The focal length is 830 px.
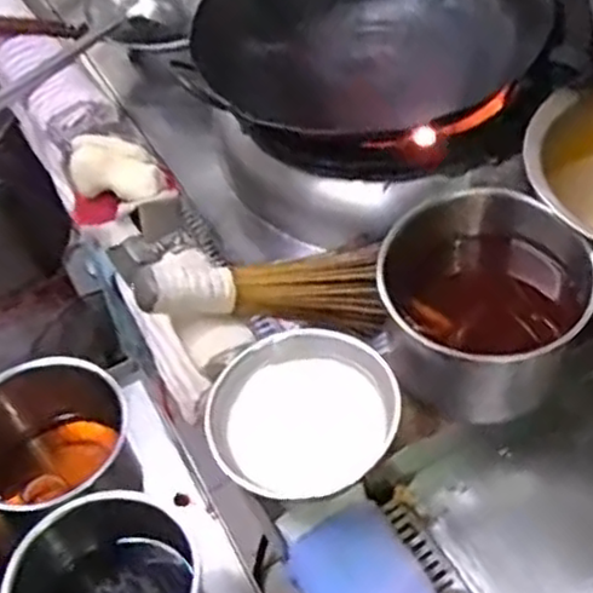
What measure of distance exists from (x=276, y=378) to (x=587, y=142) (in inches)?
16.70

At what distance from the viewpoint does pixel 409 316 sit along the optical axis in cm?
79.7

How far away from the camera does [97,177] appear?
1004mm

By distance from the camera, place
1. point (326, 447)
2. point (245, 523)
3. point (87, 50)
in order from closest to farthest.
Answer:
point (326, 447), point (87, 50), point (245, 523)

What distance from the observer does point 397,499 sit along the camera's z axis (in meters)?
0.824

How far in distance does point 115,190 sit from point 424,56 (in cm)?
49.0

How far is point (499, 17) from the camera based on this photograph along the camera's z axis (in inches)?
48.00

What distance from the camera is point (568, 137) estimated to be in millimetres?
886

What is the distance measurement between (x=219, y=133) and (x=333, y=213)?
0.627 feet

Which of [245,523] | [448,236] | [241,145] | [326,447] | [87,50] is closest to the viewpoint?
[326,447]

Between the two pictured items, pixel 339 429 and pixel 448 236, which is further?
pixel 448 236

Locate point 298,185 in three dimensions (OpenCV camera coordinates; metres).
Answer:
(0.003, -0.151, 1.153)

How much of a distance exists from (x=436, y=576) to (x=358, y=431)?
173 mm

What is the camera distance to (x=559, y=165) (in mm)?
893

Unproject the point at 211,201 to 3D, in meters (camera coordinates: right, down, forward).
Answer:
(-0.122, -0.136, 1.214)

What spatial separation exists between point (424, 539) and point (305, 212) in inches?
21.64

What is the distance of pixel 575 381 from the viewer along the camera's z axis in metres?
0.838

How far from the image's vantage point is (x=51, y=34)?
1317mm

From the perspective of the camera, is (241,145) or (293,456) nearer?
(293,456)

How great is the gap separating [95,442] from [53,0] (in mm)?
1027

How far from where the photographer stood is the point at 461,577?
29.91 inches

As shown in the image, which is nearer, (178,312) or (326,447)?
(326,447)

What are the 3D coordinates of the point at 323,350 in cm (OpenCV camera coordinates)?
(2.5, 5.0, 76.2)
